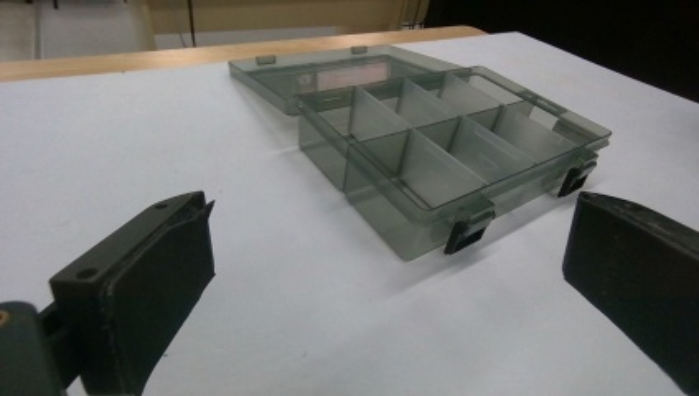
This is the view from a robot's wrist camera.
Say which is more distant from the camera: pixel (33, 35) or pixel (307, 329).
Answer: pixel (33, 35)
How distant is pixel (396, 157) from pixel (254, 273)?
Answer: 11.8 cm
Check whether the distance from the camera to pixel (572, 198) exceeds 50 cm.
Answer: nope
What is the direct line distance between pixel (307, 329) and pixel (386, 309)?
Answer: 4.0 cm
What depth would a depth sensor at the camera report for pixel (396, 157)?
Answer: 24.0 cm
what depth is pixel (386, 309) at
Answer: 17.6 cm
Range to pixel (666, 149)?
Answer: 34.9 cm
